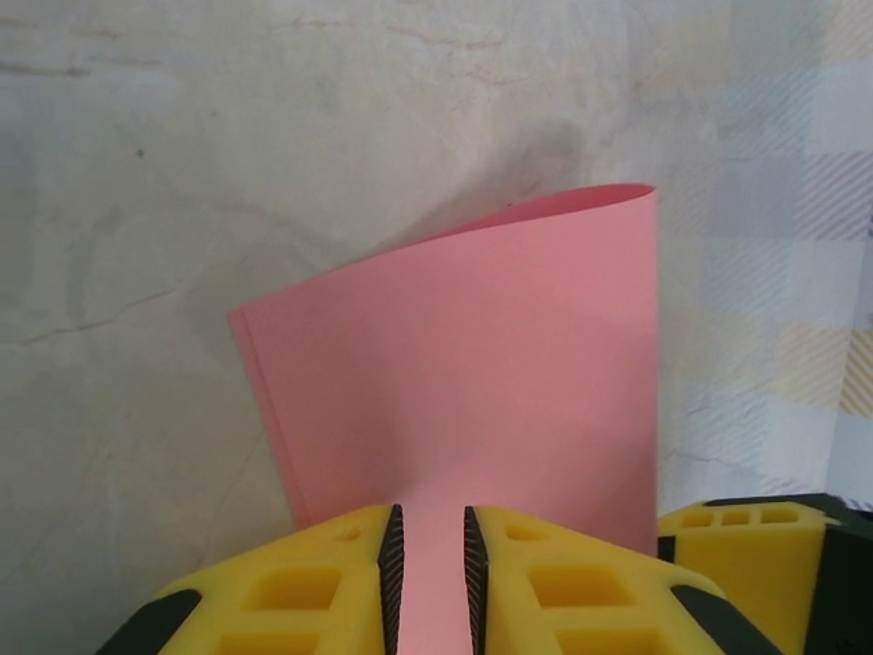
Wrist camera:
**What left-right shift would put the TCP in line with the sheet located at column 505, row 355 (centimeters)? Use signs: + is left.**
-1.4

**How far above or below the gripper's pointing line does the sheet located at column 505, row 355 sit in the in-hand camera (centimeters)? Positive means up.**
2.2

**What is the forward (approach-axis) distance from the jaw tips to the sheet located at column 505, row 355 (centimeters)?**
2.4

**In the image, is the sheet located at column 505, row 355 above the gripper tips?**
yes

